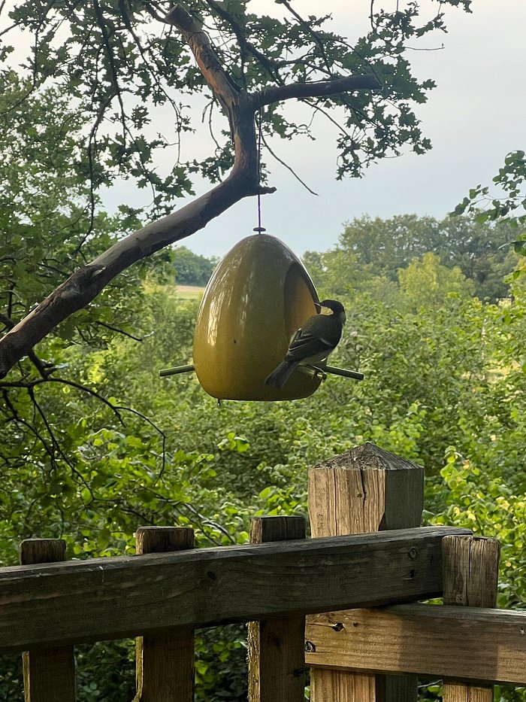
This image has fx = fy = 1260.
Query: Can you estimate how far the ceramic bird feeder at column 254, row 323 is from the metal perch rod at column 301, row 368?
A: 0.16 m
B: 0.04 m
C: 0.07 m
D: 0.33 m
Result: C
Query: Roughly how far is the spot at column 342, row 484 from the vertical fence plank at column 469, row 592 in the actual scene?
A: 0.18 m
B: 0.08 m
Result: A
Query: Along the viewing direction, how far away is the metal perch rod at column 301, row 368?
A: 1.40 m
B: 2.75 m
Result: A
